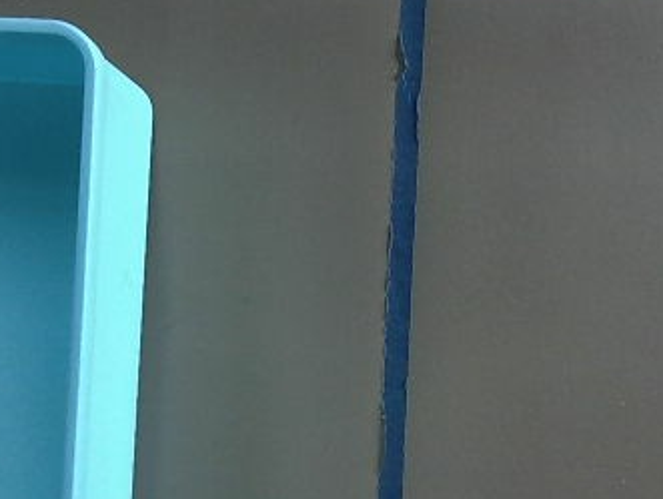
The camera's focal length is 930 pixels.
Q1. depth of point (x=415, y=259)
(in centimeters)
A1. 37.9

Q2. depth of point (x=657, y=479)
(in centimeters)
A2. 38.1

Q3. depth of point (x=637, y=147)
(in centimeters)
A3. 37.0

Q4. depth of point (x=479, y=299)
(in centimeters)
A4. 37.9

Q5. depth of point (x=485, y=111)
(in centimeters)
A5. 37.3

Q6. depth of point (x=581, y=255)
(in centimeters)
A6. 37.5

